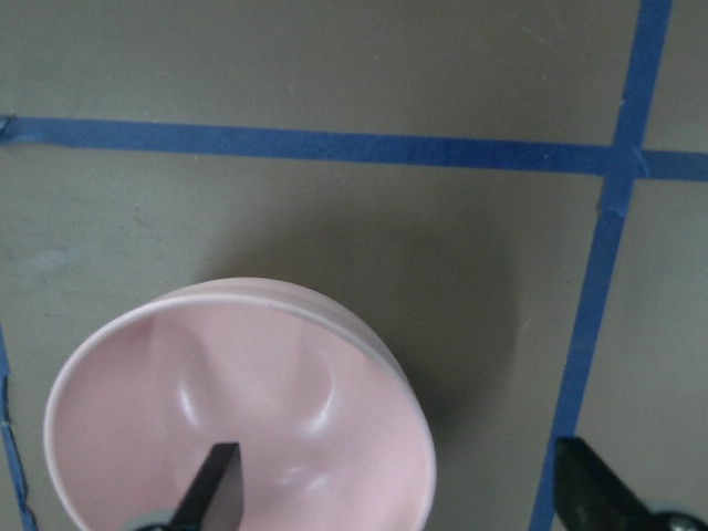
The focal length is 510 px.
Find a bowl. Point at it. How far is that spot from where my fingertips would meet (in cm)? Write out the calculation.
Where the fingertips would meet: at (394, 452), depth ≈ 16.0 cm
Bowl: at (242, 408), depth ≈ 21.0 cm
Ahead = object depth − fingertip depth = 21.0 − 16.0 = 5.0 cm
Right of the fingertips ≈ -5.8 cm
Down from the fingertips ≈ 0.0 cm
Straight-line distance = √(ahead² + right² + down²) = √(5.0² + (-5.8)² + 0.0²) = 7.7 cm
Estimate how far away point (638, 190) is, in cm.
17.5
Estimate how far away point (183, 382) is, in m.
0.20
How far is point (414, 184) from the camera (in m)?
0.18
